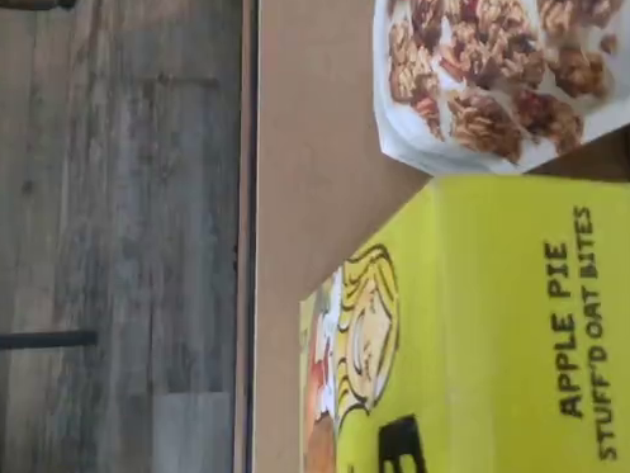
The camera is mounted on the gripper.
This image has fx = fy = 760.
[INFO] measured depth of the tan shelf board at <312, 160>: 289 mm
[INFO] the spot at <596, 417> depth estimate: 121 mm
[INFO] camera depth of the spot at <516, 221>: 128 mm
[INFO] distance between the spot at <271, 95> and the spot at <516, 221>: 180 mm
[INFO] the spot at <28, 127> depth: 1029 mm
